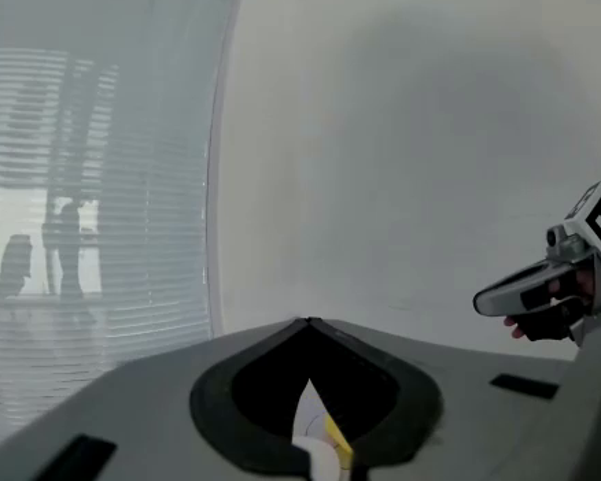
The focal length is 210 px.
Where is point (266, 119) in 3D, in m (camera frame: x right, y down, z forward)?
(-0.116, -0.412, 0.632)

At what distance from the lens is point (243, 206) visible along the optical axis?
1.934 feet

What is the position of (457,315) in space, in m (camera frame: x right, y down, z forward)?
(0.316, 0.159, 0.352)

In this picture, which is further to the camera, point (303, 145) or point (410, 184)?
point (303, 145)

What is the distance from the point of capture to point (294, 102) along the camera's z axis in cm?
70.0

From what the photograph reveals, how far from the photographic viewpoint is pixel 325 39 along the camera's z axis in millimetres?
553

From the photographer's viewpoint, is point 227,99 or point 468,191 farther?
point 227,99

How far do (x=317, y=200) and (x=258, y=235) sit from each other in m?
0.212

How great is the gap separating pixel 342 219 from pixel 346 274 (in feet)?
0.504

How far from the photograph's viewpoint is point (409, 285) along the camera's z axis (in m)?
0.432

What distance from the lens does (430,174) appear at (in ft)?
1.254

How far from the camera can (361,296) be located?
53.0 cm

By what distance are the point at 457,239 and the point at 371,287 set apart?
0.771 feet

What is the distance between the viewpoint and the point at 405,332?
43.8 cm

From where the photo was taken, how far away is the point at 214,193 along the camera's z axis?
53.5 centimetres

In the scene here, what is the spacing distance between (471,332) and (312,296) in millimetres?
453

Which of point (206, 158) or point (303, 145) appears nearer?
point (206, 158)
